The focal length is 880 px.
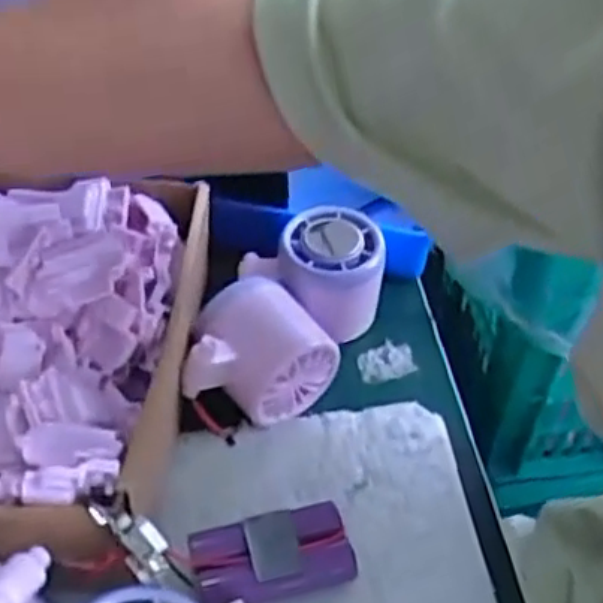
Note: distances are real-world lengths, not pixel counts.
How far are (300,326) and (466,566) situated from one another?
13.0 cm

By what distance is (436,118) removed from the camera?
0.990ft

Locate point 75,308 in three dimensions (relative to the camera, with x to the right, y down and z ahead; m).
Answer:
(-0.100, 0.003, 0.396)

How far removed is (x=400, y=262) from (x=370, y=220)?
0.05 meters

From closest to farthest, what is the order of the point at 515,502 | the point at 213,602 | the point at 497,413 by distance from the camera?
1. the point at 213,602
2. the point at 497,413
3. the point at 515,502

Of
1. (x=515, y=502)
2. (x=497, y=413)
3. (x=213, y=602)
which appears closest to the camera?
(x=213, y=602)

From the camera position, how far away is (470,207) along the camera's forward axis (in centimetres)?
32.5

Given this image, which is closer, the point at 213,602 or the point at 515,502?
the point at 213,602

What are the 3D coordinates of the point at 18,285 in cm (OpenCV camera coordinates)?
(-12.5, -0.7, 39.6)

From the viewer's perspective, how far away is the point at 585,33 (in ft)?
0.84

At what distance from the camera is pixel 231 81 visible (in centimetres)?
36.1

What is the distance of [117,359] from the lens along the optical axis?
1.261ft

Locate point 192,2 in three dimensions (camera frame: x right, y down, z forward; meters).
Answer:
(-0.042, -0.115, 0.337)

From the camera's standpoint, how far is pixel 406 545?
1.289ft

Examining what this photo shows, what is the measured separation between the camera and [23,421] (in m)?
0.36

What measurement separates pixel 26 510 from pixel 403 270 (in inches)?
10.27

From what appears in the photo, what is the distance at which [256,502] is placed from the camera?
0.40m

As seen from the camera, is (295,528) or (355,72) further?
(295,528)

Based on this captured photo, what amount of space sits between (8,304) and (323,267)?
15.1cm

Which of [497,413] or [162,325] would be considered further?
[497,413]

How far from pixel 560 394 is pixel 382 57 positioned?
0.50 m

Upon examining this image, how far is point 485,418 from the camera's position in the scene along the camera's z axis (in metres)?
0.75

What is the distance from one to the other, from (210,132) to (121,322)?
9.0 cm
